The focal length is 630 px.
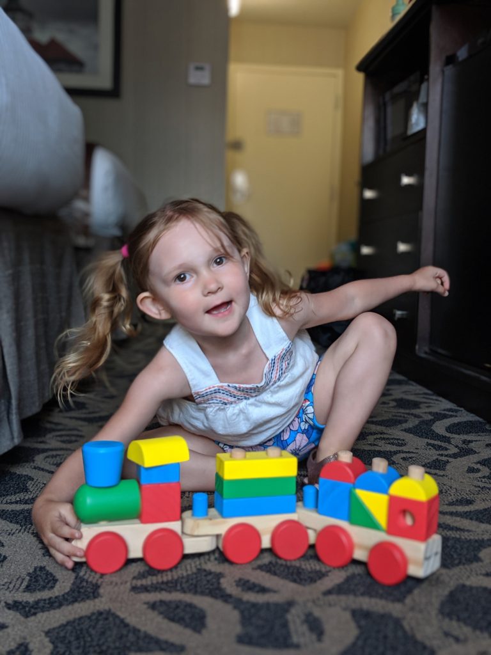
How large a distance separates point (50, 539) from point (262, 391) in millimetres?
394

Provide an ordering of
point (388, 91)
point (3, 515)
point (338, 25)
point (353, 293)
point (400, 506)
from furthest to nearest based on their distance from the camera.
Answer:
point (338, 25) > point (388, 91) > point (353, 293) > point (3, 515) > point (400, 506)

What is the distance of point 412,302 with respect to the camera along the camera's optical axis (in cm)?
164

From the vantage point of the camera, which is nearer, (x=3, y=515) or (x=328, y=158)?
(x=3, y=515)

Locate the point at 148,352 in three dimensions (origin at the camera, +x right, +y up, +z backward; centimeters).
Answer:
(-39, -10, -249)

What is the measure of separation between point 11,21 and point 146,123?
2550 millimetres

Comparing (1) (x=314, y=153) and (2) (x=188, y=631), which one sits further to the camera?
(1) (x=314, y=153)

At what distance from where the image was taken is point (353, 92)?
354 cm

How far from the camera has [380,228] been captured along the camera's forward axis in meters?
2.19

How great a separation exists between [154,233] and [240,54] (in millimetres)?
4525

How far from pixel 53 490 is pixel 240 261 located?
1.38 feet

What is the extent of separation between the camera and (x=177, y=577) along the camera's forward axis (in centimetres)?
72

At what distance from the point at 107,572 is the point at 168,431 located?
15.4 inches

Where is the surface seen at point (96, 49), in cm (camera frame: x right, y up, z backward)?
(-83, 156, -353)

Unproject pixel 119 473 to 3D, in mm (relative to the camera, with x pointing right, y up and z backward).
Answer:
(-151, -176, -757)

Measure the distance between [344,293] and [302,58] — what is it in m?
4.36

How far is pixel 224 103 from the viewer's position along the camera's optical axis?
3.64 metres

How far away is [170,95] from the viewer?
364 centimetres

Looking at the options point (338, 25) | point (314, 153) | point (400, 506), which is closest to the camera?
point (400, 506)

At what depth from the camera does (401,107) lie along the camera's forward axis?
6.73ft

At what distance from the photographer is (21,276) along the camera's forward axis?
4.42 ft

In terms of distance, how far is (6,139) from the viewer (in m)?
1.07

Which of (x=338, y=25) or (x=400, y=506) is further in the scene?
(x=338, y=25)
